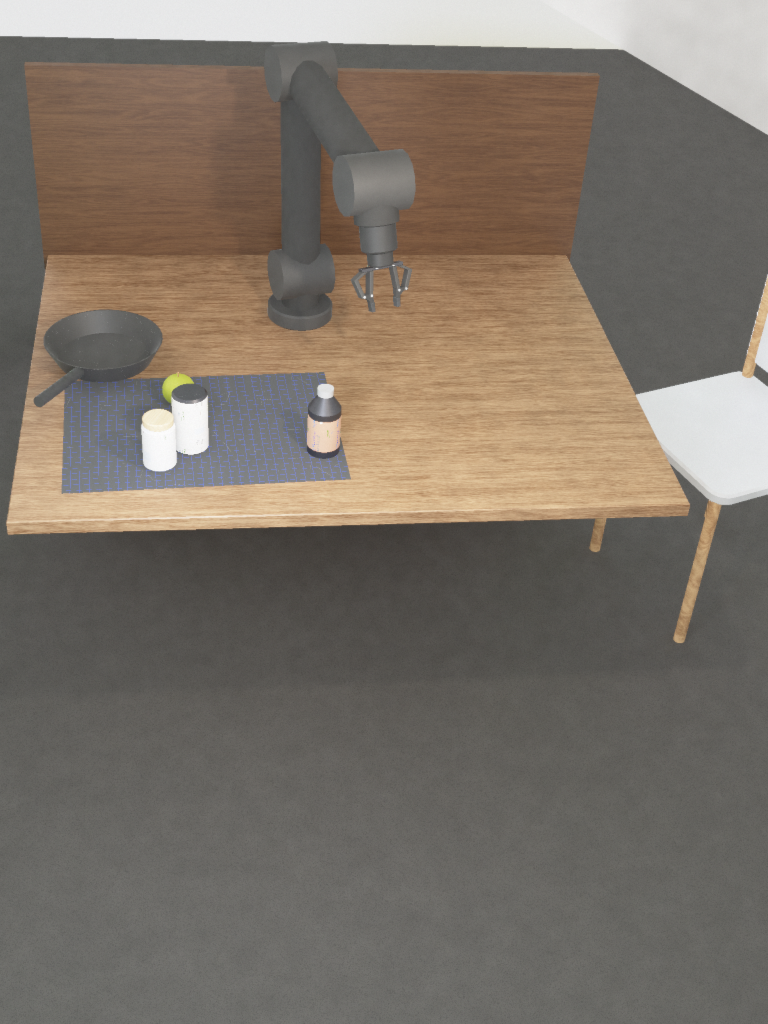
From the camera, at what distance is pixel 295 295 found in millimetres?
2874

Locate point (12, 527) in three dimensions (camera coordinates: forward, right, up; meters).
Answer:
(2.336, -0.647, -0.027)

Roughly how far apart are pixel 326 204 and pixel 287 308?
351 mm

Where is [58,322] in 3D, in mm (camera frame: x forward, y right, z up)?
(2784, -675, 393)

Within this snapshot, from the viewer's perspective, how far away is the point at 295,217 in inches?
109.69

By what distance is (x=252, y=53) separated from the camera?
21.074 ft

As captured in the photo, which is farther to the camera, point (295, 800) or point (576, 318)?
point (576, 318)

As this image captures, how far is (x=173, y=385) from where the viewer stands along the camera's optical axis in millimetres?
2608

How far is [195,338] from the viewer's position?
2855 millimetres

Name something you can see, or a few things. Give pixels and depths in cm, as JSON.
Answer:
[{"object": "can", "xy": [190, 418], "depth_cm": 246.2}, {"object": "jar", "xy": [158, 440], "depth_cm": 242.0}]

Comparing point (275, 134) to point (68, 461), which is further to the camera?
point (275, 134)

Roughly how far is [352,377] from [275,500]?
45.1 centimetres

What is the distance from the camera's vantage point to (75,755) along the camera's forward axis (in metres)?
2.894

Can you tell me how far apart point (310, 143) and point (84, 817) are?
1.451m

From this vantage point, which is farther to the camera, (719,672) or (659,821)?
(719,672)

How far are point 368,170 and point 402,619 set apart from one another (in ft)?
4.241

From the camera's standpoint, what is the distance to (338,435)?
2523 millimetres

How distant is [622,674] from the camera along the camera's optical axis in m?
3.200
